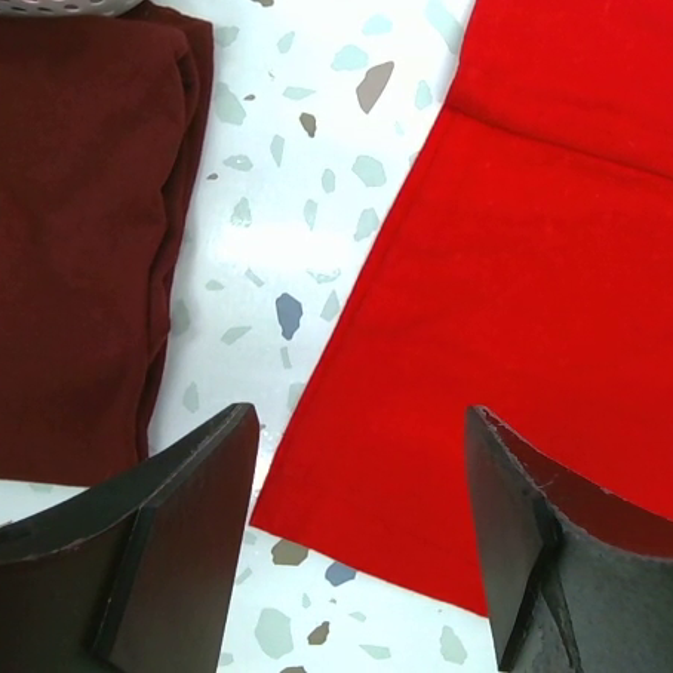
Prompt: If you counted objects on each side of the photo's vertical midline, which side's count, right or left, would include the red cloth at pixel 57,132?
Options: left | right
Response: left

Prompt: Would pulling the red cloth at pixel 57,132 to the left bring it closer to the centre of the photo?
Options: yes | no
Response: no

